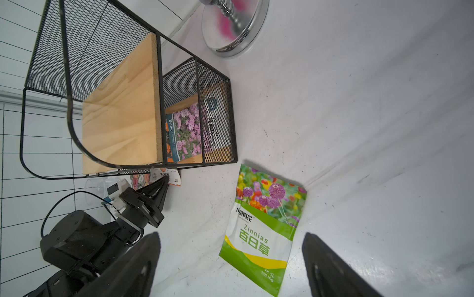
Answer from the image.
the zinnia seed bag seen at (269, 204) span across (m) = 0.12
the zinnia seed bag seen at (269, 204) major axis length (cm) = 18
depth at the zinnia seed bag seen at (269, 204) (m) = 0.28
